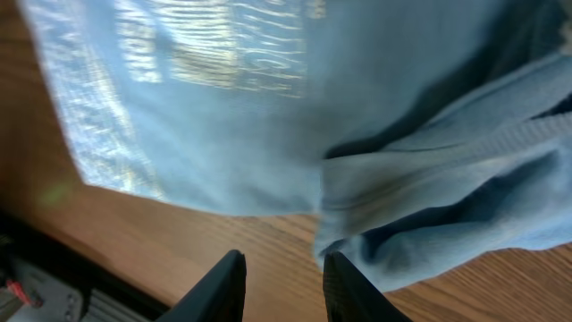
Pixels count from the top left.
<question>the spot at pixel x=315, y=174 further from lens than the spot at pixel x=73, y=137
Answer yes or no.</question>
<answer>no</answer>
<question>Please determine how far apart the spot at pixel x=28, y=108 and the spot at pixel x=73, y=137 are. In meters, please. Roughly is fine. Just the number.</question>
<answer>0.04</answer>
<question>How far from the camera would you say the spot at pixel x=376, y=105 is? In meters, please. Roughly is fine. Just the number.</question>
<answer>0.13</answer>
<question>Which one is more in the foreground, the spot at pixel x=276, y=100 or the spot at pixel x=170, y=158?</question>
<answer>spot at pixel x=276, y=100</answer>
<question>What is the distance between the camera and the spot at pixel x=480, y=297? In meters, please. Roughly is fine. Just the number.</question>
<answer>0.17</answer>
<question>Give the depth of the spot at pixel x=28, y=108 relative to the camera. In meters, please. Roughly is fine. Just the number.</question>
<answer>0.19</answer>
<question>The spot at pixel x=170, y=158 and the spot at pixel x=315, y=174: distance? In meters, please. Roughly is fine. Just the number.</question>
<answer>0.09</answer>
